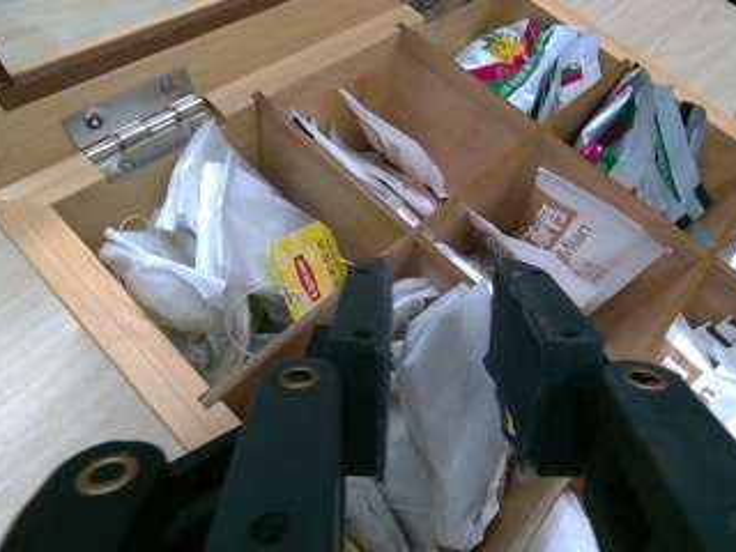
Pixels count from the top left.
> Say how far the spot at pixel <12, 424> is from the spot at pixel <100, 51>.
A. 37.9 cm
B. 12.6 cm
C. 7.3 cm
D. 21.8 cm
B
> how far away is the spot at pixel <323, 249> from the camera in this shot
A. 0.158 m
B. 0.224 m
A
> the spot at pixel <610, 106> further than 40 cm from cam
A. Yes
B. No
B
